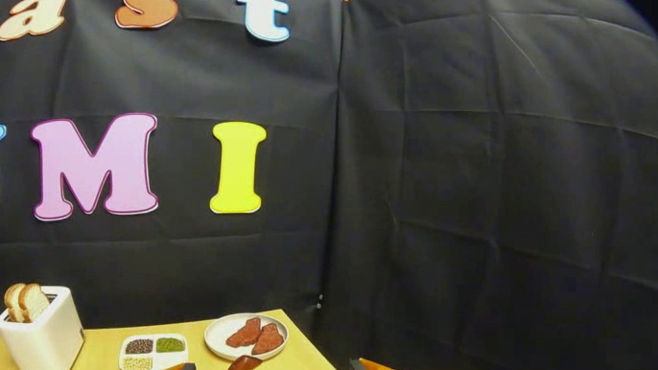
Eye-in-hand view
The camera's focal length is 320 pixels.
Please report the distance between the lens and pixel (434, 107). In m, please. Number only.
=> 0.888
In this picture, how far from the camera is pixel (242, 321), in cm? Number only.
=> 68.7
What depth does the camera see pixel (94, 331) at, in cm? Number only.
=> 54.1
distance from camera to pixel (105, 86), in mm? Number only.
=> 672
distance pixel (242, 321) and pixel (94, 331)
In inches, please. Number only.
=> 16.4
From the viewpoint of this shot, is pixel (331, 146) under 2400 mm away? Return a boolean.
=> true
